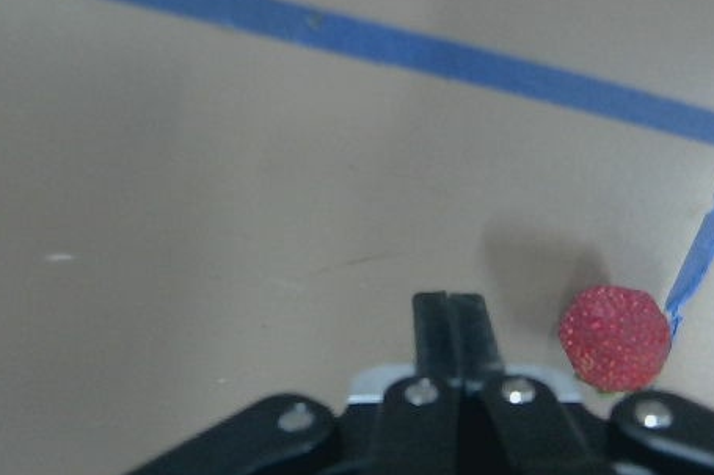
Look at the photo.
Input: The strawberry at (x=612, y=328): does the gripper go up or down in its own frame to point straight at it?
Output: Down
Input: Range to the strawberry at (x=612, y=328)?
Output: Around 224 mm
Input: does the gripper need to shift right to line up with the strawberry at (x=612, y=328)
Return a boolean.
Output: True
